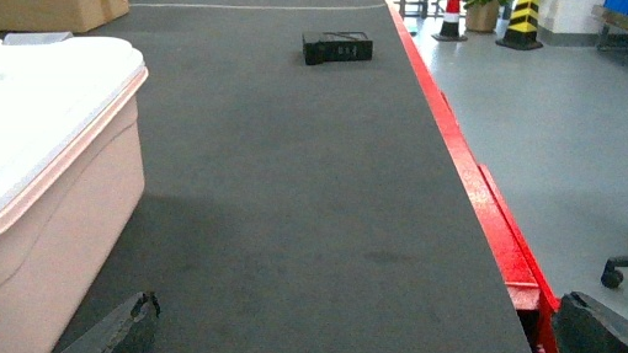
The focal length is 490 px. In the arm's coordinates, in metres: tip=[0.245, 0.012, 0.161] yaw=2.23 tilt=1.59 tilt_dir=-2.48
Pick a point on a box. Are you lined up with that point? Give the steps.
Box: pixel (30, 260)
Where the gripper would land if lowered vertically: below the image
Error right in the image ≈ -0.182 m
Error up in the image ≈ 0.162 m
Image right, in the arm's axes = (cos(yaw), sin(yaw)) = (cos(2.23), sin(2.23)) = (-0.612, 0.790)
Image up, in the arm's axes = (-sin(yaw), cos(yaw)) = (-0.790, -0.612)
Move = error right · image right + error up · image up = -0.182 · (-0.612, 0.790) + 0.162 · (-0.790, -0.612) = (-0.017, -0.243) m
New position = tip + move = (0.245, 0.012) + (-0.017, -0.243) = (0.228, -0.231) m
Distance to move = √((-0.017)² + (-0.243)²) = 0.244 m
Lined up (within 0.02 m)? 0.244 ≥ 0.02, so no
